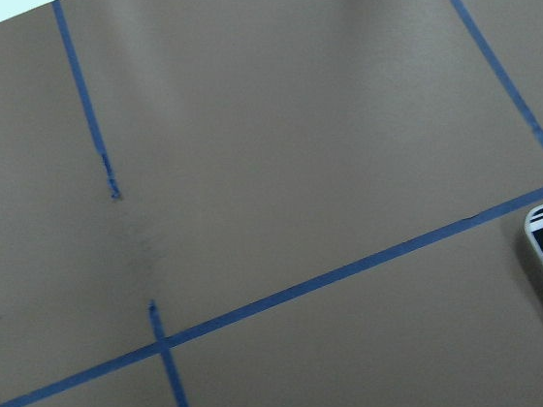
**Find the real distance, not the image one, between the spot at (471,196) and the spot at (320,91).**
17.6 cm

**the depth at the spot at (10,241)?**
45.1 cm

**Who's closer to the camera, the spot at (7,232) or the spot at (394,355)?**
The spot at (394,355)

**Please estimate how far the spot at (10,241) lies from the spot at (7,232).**
1.1 cm

**From the camera, how far is the spot at (471,196)?**
41.2 cm

